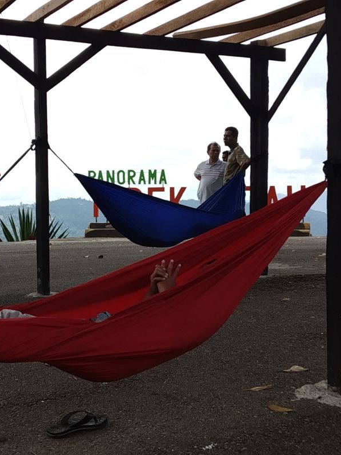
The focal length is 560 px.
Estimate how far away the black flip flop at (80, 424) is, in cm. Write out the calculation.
Edge pixels: (46, 430), (106, 416)
Actual span ≈ 22.8 cm
Span in pixels = sqrt((106 - 46)^2 + (430 - 416)^2) = 62 px
Distance from the camera = focal length * actual span / span in pixels = 560 * 22.8 / 62 = 205.9 cm
